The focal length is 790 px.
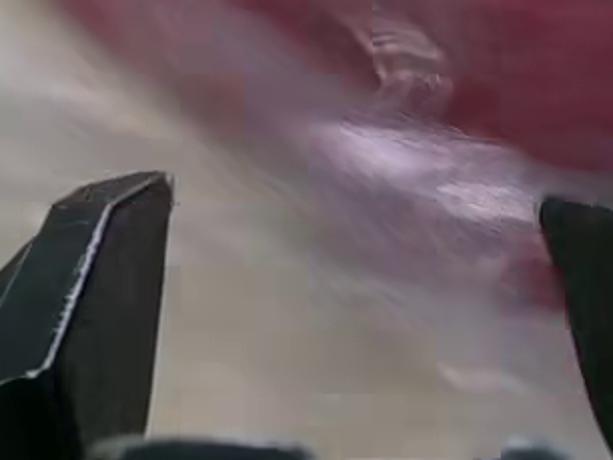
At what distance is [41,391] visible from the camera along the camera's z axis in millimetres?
64

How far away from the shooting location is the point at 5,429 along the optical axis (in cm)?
6.3

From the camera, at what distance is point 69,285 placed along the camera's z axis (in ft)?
0.230

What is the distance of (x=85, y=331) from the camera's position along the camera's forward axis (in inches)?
2.75

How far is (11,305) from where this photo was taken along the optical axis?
6.9 centimetres

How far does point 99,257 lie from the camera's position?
7.4cm
